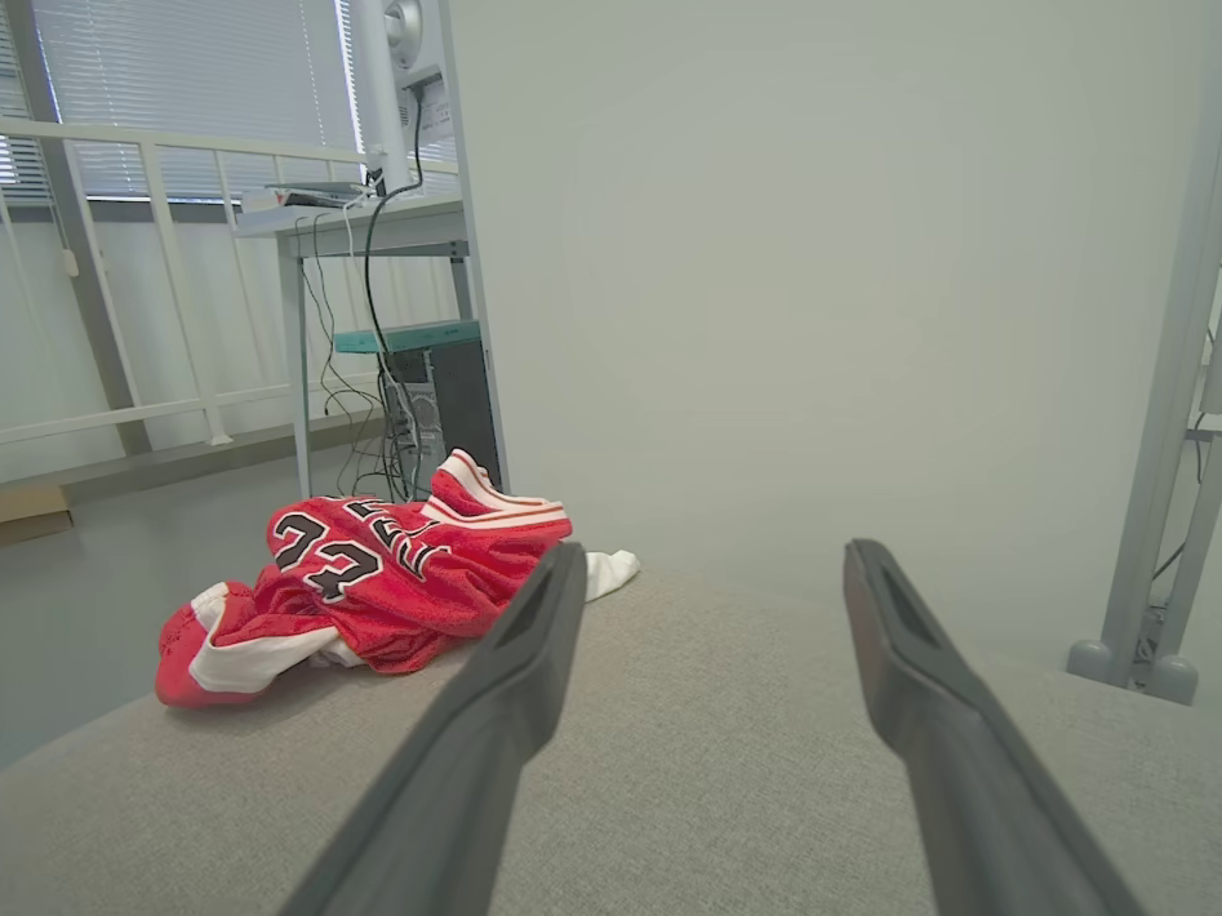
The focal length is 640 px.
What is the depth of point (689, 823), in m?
0.282
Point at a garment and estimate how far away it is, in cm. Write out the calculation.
Location: (392, 579)
Endpoints: (326, 497), (384, 671)
Apparent size = √((384 − 326)² + (671 − 497)²) = 183 px
Physical size ≈ 12.8 cm
Depth = focal length × physical size / apparent size = 640 × 12.8 / 183 = 44.8 cm
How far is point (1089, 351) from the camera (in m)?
0.594
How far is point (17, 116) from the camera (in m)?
1.845
